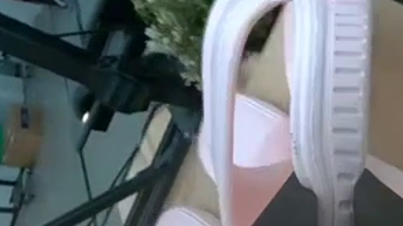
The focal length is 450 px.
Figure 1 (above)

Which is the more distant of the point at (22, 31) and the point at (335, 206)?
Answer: The point at (22, 31)
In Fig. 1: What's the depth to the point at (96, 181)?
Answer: Roughly 157.6 in
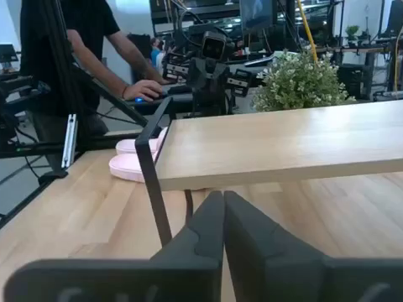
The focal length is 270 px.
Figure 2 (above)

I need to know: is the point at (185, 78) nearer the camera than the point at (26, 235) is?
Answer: No
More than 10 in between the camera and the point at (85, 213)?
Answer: Yes
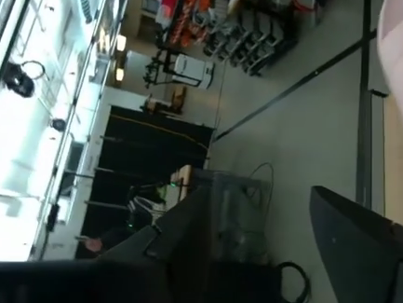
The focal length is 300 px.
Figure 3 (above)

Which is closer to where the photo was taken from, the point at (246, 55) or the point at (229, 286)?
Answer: The point at (229, 286)
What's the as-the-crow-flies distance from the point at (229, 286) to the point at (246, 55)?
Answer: Roughly 93.1 in
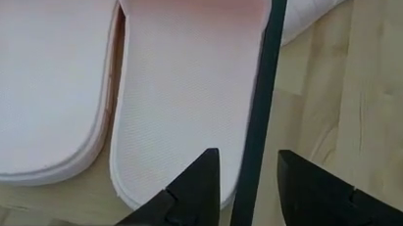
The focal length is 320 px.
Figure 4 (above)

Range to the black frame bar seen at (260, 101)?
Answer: Roughly 7.1 in
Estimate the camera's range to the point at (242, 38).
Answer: Roughly 7.6 in
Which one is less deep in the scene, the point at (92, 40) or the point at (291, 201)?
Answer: The point at (291, 201)
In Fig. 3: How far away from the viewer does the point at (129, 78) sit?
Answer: Roughly 203.2 in
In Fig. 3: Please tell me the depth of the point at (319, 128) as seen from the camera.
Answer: Roughly 89.5 in
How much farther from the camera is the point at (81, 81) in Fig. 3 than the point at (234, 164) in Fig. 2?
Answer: 184.7 in
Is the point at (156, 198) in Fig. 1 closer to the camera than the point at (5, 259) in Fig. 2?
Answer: No
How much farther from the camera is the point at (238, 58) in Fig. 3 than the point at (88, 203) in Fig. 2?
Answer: 116.1 in
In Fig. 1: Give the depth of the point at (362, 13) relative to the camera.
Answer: Roughly 3.9 in
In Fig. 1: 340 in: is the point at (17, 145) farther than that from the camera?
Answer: No
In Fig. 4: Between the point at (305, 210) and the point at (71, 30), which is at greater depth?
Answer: The point at (71, 30)
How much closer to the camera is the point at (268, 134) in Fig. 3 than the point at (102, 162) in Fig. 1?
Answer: 35.7 in
